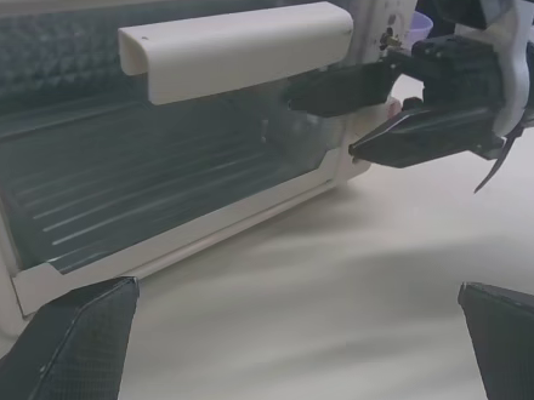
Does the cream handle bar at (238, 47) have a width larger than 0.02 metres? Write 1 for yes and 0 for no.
1
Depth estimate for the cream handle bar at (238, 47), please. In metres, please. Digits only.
0.204
